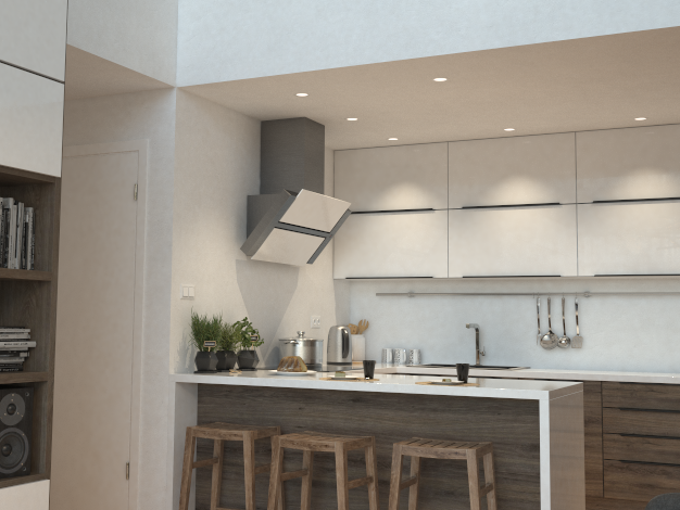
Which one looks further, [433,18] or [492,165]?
[492,165]

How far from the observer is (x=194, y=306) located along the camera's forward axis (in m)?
5.31

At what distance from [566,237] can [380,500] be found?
7.92 feet

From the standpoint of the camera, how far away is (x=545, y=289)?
6.71m

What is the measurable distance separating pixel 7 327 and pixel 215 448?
5.69ft

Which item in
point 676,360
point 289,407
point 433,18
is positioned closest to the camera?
point 433,18

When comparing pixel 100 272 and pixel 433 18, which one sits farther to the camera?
pixel 100 272

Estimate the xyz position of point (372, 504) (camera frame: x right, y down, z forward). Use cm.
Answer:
(15, 117, 457)

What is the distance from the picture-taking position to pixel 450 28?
15.0ft

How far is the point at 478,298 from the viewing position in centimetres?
689

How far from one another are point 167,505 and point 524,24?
118 inches

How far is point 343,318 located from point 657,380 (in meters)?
2.30

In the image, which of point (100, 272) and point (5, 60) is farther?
point (100, 272)

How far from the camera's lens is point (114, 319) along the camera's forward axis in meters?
5.24

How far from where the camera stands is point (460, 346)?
6922mm

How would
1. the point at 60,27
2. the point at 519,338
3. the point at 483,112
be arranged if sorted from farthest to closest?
the point at 519,338, the point at 483,112, the point at 60,27

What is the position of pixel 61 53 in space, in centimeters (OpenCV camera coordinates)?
(-113, -81, 381)

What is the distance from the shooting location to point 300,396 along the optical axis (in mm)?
4998

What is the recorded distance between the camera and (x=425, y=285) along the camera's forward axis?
7.06m

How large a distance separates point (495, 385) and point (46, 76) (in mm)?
2443

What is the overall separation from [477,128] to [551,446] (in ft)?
8.52

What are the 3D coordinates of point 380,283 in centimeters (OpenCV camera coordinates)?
(30, 21, 720)

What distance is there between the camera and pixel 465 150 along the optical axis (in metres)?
6.67
